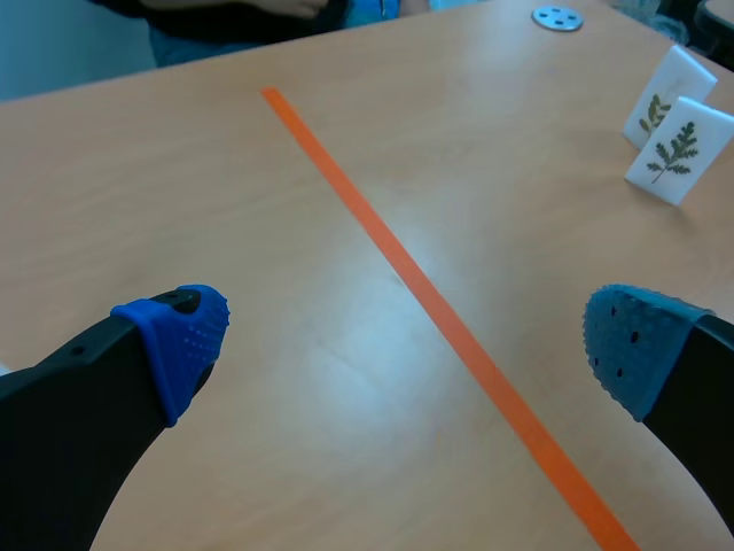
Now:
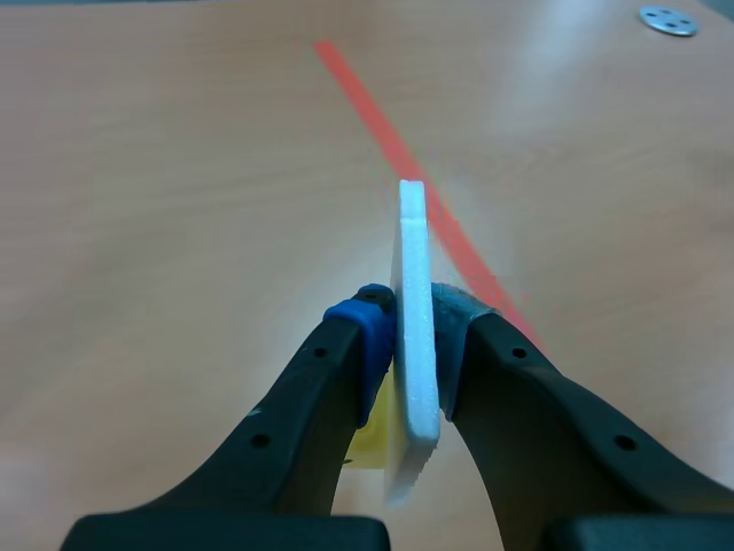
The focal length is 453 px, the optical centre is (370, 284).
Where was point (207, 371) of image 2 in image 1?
hidden
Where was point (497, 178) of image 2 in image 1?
[409, 177]
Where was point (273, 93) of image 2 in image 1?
[232, 135]
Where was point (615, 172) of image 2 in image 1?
[504, 158]
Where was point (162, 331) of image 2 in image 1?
hidden
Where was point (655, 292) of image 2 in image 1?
[530, 245]
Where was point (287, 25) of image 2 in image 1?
[237, 76]
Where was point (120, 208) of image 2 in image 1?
[132, 239]
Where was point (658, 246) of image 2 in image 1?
[536, 211]
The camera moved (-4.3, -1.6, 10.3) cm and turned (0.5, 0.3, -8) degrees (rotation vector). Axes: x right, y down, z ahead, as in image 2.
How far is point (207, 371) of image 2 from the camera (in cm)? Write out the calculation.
Match in image 1: hidden, so can't triangulate
Depth ≈ 21.7 cm
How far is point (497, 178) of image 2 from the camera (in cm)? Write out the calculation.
Match in image 1: (409, 177)
Lens distortion: small
With the camera's turn undone = (409, 177) rotated by (-0.5, -0.3, 8) degrees = (421, 187)
Shift in x = 421 − 497 = -76 px
Pixels from centre = 421 − 370 = 51 px
Depth = (focal length × move right − pixels from centre × move ahead) ÷ shift = (453 × (-4.3) − 51 × 10.3) ÷ (-76) = (-1947.9 − 525.3) ÷ (-76) = -2473.2 ÷ (-76) = 32.5 cm
